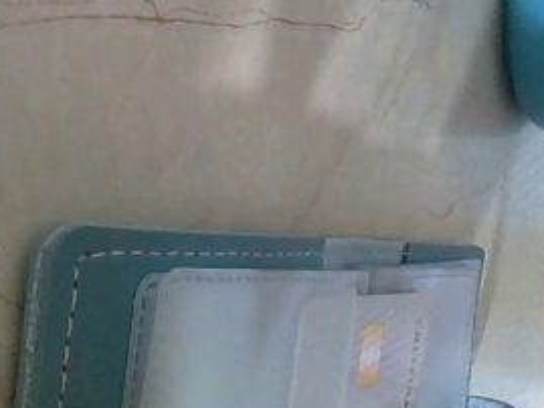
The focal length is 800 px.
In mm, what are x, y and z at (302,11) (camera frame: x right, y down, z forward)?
(5, -31, 130)

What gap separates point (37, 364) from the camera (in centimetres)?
8.0

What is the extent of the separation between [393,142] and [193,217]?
72 mm

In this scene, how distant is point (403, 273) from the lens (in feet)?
0.512

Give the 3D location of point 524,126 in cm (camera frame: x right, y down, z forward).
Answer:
(8.1, -2.5, 26.8)

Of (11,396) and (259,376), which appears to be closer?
(11,396)

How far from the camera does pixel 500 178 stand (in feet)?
0.810

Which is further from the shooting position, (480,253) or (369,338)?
(480,253)

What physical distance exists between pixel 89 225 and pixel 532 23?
0.170m

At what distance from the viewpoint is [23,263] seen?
0.267 ft

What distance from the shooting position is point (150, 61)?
0.320 feet

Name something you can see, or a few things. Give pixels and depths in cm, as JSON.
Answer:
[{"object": "card holder", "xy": [51, 404], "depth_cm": 8.2}]

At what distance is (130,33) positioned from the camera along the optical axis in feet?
0.307

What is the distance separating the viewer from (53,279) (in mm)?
80

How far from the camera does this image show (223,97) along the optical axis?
0.368 ft

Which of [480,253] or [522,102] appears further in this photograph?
[522,102]

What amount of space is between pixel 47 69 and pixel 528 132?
218mm
